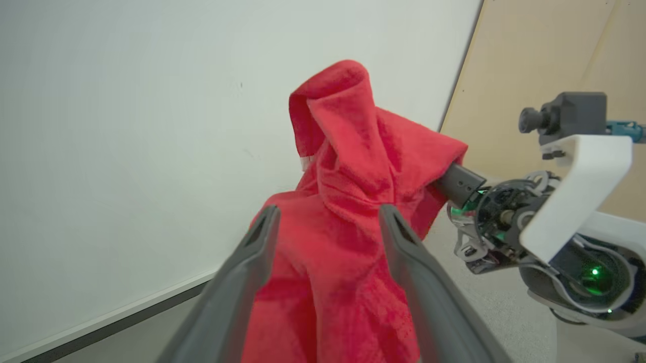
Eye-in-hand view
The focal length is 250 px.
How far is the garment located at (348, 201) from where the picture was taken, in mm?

158 mm

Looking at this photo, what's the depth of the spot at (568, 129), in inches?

6.1 in

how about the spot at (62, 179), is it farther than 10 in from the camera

yep

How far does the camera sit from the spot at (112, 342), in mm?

571 mm

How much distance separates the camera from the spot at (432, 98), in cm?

127.3 cm

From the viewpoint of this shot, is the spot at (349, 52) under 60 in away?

yep

